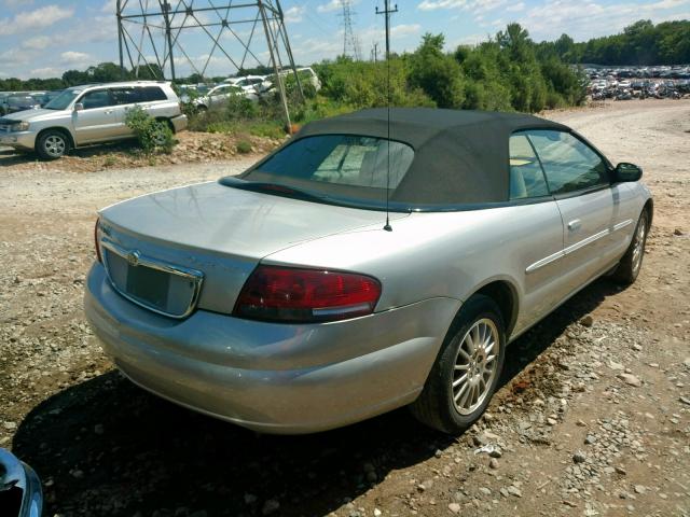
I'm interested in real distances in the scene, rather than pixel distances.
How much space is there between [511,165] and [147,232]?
2056mm

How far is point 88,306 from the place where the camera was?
2.98 metres

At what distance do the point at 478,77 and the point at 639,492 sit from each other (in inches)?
1295

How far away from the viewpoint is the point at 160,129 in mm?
15297

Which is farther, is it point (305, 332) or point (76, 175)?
point (76, 175)

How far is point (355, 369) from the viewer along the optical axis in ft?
7.68

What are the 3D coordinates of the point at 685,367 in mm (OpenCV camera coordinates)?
(2176, 700, 3764)

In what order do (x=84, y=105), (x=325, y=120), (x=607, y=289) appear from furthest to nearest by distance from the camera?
1. (x=84, y=105)
2. (x=607, y=289)
3. (x=325, y=120)

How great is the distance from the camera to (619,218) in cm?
443

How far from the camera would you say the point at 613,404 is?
3328 mm

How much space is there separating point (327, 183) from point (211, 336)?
1271mm

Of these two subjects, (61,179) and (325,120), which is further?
(61,179)

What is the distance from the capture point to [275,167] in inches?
145

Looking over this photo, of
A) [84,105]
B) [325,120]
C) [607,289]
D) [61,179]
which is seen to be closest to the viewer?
[325,120]

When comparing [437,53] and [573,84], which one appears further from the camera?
[573,84]

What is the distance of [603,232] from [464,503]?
244cm

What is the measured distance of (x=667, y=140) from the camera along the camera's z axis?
61.9 ft

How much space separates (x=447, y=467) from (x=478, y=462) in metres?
0.16

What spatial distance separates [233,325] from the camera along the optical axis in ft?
7.50

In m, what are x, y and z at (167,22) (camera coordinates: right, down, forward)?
(-5.92, -7.89, 19.62)

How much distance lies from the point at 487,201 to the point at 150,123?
13.8 m

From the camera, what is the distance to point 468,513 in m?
2.49

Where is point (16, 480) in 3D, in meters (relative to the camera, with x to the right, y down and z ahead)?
(-0.83, 0.56, 1.49)
